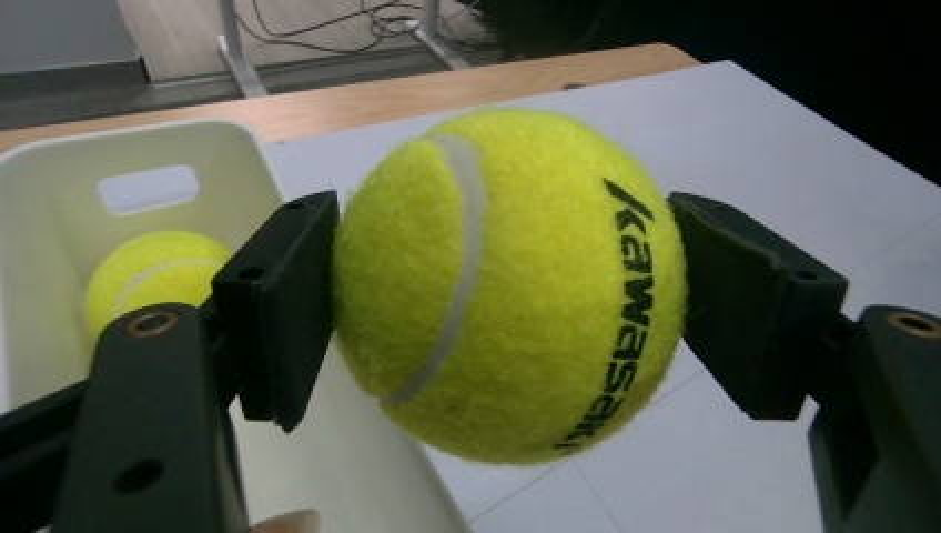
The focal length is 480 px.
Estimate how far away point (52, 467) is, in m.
0.064
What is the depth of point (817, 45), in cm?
98.6
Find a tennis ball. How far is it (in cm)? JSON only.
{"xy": [511, 265], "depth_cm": 7.5}
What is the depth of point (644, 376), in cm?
8.5
